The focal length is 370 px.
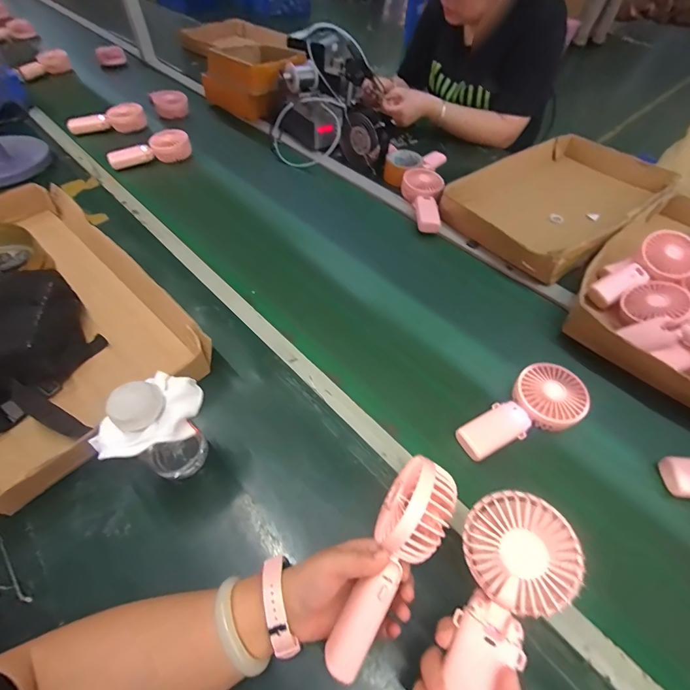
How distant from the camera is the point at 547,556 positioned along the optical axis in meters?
0.28

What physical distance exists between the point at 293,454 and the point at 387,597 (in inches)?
8.13

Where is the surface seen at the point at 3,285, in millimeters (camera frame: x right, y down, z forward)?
(-450, -78, 486)

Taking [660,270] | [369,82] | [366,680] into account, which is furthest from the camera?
[369,82]

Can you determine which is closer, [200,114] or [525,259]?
[525,259]

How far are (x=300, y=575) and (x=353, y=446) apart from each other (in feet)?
0.55

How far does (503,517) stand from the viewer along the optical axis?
0.30m

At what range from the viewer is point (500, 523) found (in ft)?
0.99

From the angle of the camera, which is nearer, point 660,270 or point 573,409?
point 573,409

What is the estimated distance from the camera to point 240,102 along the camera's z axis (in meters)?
0.99

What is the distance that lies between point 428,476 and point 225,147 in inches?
37.79

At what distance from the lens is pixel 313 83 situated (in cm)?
97.0

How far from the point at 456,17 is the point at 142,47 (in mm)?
1108

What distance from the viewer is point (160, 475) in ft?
1.40

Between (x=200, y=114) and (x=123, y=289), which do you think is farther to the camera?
(x=200, y=114)

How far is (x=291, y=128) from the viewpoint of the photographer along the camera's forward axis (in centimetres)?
91.4

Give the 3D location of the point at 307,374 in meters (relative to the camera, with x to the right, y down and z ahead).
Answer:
(-0.054, 0.042, 0.530)

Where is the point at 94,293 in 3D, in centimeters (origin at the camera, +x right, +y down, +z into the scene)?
(-39.5, -8.2, 58.1)

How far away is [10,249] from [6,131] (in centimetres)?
43.6

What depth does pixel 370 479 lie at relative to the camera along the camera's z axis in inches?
17.24

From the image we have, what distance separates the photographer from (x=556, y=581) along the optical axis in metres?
0.28

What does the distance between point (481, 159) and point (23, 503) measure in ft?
3.69

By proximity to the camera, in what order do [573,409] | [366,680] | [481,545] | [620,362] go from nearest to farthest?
[481,545]
[366,680]
[573,409]
[620,362]
